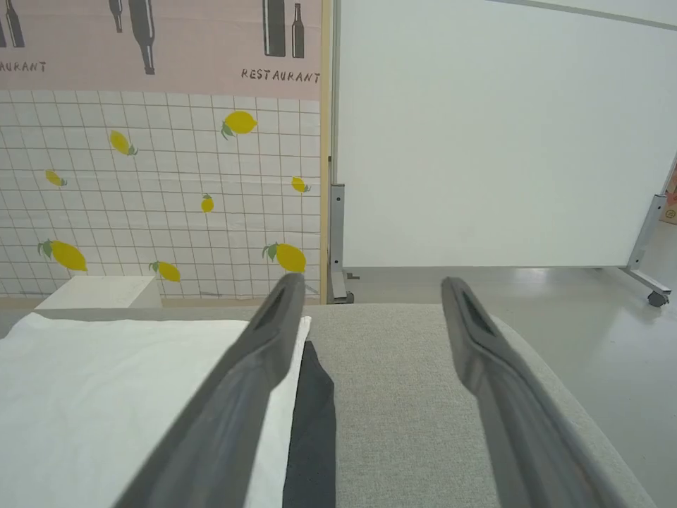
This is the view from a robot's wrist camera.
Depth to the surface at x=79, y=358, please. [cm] 38.6
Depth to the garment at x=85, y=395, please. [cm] 34.0
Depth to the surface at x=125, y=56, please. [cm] 75.9
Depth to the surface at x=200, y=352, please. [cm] 40.1
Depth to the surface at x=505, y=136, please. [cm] 102.4
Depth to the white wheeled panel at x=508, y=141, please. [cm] 103.2
